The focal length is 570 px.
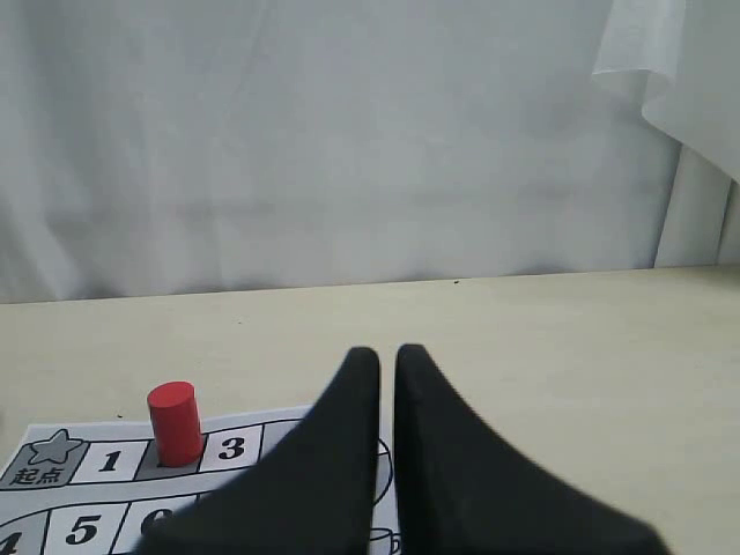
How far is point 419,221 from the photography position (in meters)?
0.712

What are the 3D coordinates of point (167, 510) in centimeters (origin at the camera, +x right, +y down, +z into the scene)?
(-13.9, 17.7, 39.8)

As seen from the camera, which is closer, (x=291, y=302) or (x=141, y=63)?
(x=141, y=63)

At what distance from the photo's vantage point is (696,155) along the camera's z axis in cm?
69.6

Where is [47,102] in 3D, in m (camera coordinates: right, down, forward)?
(-0.348, -0.165, 0.625)

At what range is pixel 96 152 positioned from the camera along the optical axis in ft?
2.136

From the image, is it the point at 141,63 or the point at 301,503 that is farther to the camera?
the point at 141,63

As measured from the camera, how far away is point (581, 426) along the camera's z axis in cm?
46.5

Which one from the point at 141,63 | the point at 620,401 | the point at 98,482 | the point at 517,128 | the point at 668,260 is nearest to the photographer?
the point at 98,482

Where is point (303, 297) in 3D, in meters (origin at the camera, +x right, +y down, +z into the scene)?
(-0.081, 0.054, 0.712)

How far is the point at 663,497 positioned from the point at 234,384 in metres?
0.361

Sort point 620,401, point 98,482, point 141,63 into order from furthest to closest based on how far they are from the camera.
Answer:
1. point 141,63
2. point 620,401
3. point 98,482

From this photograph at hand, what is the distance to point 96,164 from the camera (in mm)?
657

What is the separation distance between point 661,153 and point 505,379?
372 mm

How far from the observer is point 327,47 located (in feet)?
2.041

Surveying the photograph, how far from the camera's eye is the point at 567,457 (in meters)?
0.432

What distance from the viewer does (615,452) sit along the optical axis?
43.5 centimetres

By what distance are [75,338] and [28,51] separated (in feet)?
1.012

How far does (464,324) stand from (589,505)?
1.892 ft

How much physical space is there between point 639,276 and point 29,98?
0.750 meters

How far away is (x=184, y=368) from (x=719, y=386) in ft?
1.628

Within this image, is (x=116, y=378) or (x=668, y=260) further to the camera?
(x=668, y=260)

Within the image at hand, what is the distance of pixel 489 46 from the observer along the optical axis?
633 mm
